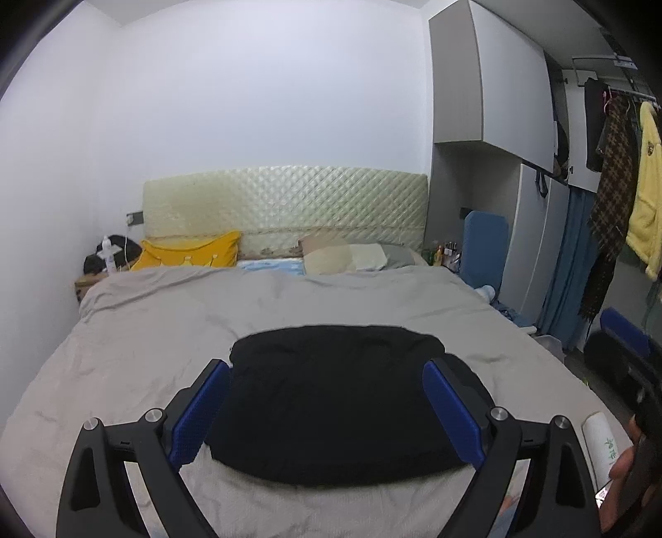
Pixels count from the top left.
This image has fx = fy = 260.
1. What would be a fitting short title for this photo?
Gripper over a bed
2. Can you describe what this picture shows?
A bedroom seen from behind two dark gripper jaws with blue pads, with a black cloth item lying on a grey-covered bed and clothes hanging at the right.
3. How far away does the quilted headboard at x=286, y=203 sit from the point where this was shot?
Seen from the camera, the quilted headboard at x=286, y=203 lies at a depth of 1354 millimetres.
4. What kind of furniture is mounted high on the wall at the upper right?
A cabinet
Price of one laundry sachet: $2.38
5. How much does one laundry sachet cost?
$2.38
